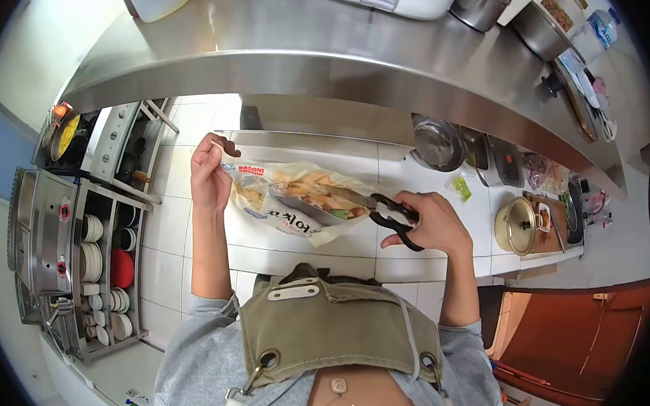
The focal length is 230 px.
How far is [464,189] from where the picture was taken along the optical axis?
22.69 inches

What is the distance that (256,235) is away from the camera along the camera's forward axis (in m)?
0.50

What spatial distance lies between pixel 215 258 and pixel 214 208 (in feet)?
0.27

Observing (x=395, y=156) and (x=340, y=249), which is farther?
(x=395, y=156)

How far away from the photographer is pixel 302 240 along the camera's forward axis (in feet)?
1.65

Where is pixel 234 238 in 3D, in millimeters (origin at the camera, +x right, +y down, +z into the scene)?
(-208, 83, 494)

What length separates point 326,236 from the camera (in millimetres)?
449

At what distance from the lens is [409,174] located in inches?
22.35

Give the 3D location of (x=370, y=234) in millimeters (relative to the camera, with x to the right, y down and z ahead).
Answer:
(108, 75, 527)

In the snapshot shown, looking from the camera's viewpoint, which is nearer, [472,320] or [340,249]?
[472,320]

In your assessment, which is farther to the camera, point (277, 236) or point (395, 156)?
point (395, 156)

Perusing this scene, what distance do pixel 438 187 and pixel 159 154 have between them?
183.3 centimetres

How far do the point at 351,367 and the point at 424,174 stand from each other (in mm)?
516

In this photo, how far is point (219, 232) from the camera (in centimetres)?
33.8

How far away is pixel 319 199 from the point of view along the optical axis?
14.46 inches

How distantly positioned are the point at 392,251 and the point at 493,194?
0.41m

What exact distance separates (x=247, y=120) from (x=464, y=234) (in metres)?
0.63

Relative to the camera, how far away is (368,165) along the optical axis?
0.56 metres

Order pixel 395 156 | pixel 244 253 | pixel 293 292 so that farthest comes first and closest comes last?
pixel 395 156 > pixel 244 253 > pixel 293 292

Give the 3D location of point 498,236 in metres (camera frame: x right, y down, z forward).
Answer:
(0.528, 0.105, 0.542)

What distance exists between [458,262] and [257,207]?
1.166 feet

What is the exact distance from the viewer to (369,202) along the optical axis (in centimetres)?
32.9

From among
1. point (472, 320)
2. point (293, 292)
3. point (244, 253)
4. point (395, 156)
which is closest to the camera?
point (293, 292)
